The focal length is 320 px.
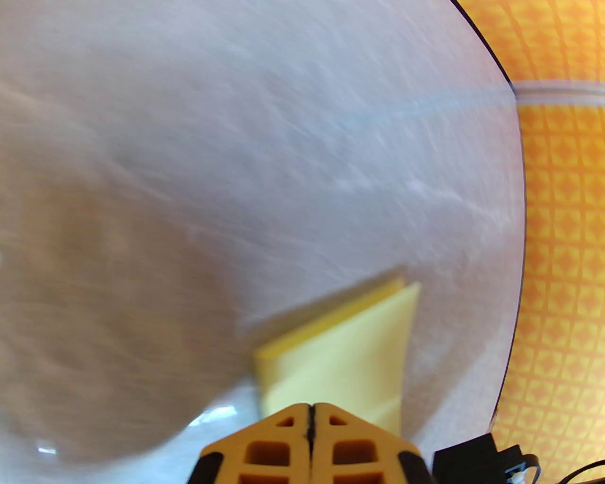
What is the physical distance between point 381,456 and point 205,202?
8.2 centimetres

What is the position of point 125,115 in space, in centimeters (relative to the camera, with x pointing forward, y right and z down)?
(6.8, -4.7, -3.7)

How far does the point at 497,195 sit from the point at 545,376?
19.60 inches

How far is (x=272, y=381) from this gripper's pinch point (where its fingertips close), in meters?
0.02

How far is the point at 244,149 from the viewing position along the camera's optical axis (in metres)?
0.10

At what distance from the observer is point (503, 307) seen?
37.0 cm

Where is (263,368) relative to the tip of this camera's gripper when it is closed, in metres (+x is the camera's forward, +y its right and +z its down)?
(0.016, -0.008, -0.005)

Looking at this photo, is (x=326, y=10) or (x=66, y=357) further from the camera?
(x=326, y=10)

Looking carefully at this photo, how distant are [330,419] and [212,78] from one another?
105 mm

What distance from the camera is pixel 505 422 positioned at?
0.56 m

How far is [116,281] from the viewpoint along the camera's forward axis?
73mm

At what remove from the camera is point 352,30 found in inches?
4.87

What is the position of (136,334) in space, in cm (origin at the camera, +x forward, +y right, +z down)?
(7.7, -4.6, 2.2)

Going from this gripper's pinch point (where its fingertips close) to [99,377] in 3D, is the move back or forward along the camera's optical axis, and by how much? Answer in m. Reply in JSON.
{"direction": "back", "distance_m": 0.023}

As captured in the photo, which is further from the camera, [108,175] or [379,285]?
[379,285]

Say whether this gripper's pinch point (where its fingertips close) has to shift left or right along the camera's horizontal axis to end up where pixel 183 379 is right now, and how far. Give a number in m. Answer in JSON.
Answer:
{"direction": "left", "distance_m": 0.031}

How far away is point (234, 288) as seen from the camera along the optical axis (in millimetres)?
97

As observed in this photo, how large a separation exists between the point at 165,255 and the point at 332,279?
0.222 feet

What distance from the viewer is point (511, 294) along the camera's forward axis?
40.4 centimetres

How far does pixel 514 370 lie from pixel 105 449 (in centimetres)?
75.3

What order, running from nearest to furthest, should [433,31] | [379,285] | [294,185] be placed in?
[294,185], [379,285], [433,31]

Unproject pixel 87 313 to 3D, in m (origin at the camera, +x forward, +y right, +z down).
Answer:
(0.067, -0.056, 0.015)

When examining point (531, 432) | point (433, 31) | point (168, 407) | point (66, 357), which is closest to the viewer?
point (66, 357)

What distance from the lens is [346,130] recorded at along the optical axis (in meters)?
0.12

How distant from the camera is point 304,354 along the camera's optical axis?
4.74 inches

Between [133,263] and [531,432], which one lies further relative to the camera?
[531,432]

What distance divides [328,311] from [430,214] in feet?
0.32
